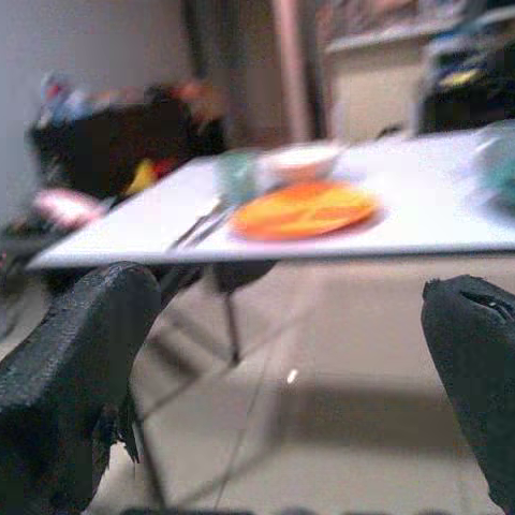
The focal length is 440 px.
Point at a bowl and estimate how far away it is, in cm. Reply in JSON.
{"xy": [288, 168], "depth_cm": 75.0}
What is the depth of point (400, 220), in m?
0.586
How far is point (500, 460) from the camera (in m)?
0.074
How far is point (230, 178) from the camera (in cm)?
76.8
